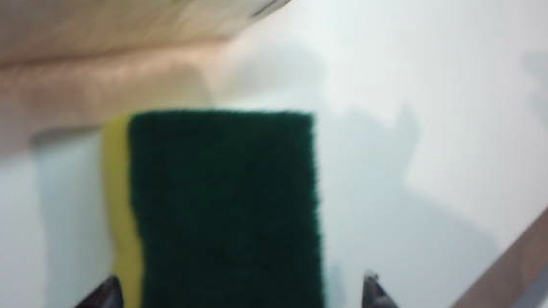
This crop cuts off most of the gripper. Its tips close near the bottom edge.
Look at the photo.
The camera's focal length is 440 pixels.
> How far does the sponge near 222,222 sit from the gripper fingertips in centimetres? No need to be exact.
5cm.
